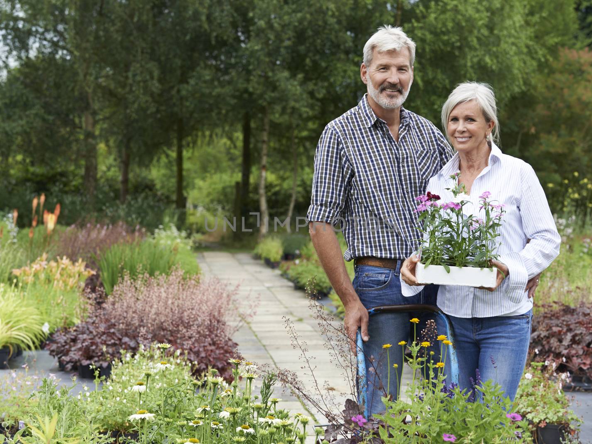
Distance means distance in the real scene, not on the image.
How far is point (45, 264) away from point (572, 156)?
13831mm

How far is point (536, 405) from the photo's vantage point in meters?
3.50

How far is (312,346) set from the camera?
5996 millimetres

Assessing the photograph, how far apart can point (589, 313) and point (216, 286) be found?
3.00 meters

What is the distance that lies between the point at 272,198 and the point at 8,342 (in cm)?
1484

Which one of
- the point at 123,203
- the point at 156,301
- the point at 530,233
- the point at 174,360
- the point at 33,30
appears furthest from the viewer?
the point at 123,203

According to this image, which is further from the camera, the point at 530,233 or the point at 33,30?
the point at 33,30

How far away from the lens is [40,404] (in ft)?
8.00

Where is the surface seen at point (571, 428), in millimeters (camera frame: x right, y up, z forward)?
(1417, -1062, 3416)

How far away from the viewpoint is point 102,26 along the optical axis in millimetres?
14002

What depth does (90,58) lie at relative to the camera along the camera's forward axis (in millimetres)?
13902

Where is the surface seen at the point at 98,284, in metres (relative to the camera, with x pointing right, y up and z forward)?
(-2.03, -0.64, 6.86)

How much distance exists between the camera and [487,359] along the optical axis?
2.16 metres

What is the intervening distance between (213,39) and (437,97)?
17.8ft

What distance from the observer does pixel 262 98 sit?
1559cm

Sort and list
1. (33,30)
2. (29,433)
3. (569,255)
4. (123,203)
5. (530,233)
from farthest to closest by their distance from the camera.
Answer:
(123,203) → (33,30) → (569,255) → (29,433) → (530,233)

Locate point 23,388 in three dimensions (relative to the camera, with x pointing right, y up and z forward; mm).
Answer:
(-1381, -842, 3383)

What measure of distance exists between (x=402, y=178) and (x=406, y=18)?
15.5 meters

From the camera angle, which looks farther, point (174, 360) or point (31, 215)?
point (31, 215)

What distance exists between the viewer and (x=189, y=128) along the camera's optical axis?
60.5ft

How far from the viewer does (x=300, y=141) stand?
1908cm

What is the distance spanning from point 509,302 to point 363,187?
0.62 m

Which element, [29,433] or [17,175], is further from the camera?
[17,175]
